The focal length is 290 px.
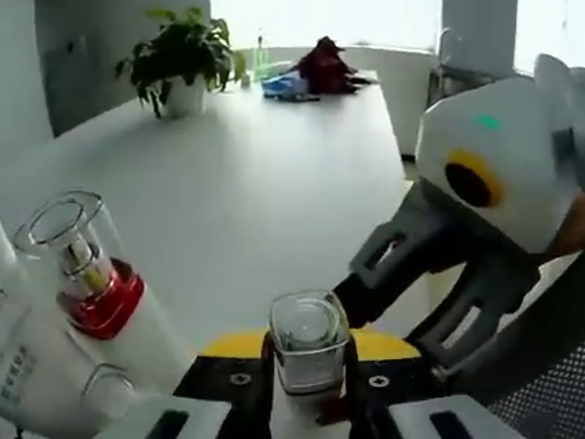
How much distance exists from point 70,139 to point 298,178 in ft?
2.859

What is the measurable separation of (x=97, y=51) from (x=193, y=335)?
3170 millimetres

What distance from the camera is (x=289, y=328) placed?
103 millimetres

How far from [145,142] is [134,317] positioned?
2.123ft

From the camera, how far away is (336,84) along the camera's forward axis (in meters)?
0.940

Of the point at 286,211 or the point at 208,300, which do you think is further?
the point at 286,211

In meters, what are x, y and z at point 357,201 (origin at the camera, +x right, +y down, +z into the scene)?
(0.087, -0.024, 0.386)

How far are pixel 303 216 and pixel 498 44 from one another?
2.303 meters

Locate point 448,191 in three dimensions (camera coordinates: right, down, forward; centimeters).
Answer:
(6.9, -1.1, 11.6)

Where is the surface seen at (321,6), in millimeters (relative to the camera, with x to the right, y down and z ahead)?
(195, -1585, 1747)

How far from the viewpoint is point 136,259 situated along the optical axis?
30.6 cm

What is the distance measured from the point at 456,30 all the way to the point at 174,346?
2348 millimetres

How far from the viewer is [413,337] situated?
4.93 inches

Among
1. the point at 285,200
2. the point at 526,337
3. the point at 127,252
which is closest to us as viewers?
the point at 526,337

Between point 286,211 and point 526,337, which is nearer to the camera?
point 526,337

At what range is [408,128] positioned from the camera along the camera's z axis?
2096mm

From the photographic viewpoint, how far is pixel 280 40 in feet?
6.446

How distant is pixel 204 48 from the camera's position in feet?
2.191

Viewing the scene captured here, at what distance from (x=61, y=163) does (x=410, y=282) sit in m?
0.840

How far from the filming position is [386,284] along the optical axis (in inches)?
5.68

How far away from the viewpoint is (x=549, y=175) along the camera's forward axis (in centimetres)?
6.9

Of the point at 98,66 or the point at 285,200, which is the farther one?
the point at 98,66

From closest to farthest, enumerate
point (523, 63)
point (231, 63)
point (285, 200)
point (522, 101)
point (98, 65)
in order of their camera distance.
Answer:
point (522, 101) → point (285, 200) → point (231, 63) → point (523, 63) → point (98, 65)
